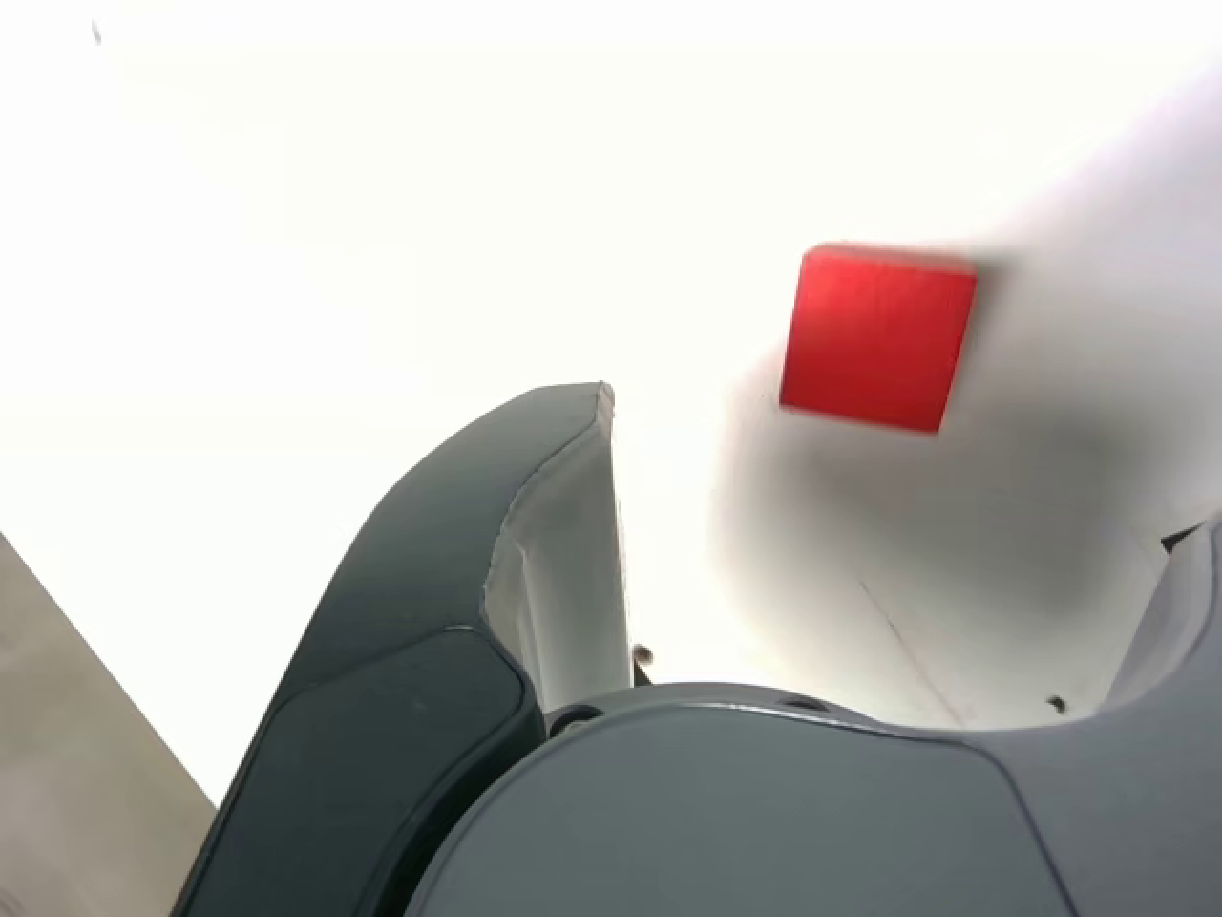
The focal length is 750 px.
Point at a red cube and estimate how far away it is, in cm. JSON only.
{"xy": [881, 337], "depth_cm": 18.2}
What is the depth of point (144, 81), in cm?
27.3
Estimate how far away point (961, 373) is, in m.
0.214
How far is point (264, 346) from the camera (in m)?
0.297
